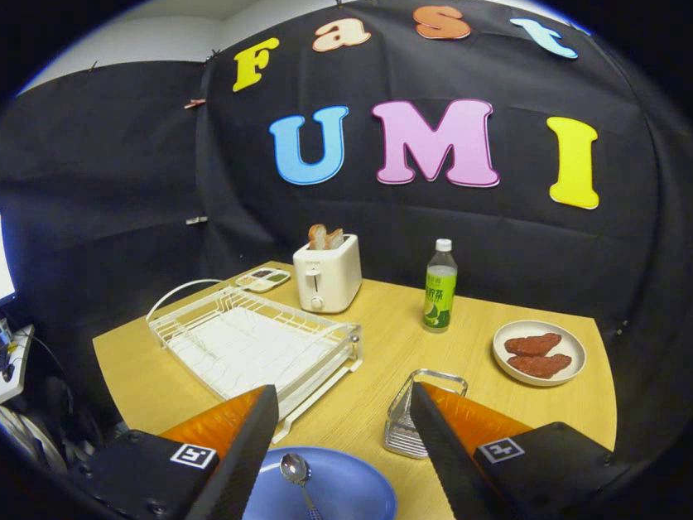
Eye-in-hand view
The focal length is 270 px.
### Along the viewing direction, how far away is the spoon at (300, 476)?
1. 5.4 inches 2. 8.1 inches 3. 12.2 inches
2

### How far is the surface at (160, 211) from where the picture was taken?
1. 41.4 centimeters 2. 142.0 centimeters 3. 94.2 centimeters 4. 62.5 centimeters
3

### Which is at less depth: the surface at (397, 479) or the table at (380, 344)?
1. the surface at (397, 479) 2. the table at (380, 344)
1

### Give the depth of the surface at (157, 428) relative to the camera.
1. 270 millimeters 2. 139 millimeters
1

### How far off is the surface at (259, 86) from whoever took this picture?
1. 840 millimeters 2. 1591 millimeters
1

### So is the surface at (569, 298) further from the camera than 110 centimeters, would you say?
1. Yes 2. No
2

